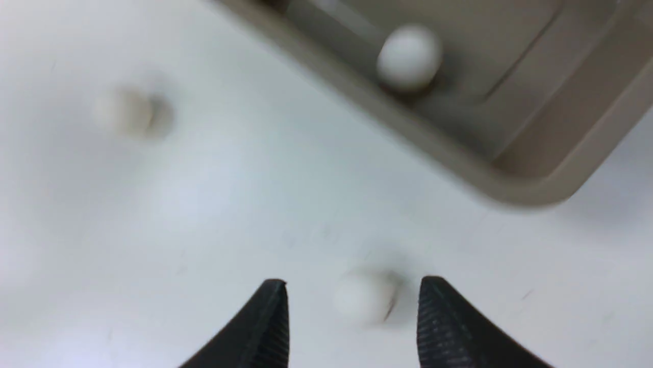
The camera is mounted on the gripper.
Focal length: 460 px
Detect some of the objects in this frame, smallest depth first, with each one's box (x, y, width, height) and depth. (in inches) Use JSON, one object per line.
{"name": "white ball", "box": [377, 25, 66, 67], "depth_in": 11.4}
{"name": "white ball", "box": [334, 269, 65, 57], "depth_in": 11.4}
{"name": "gray tray", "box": [220, 0, 433, 205], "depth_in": 12.5}
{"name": "white ball", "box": [94, 87, 60, 49], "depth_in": 13.6}

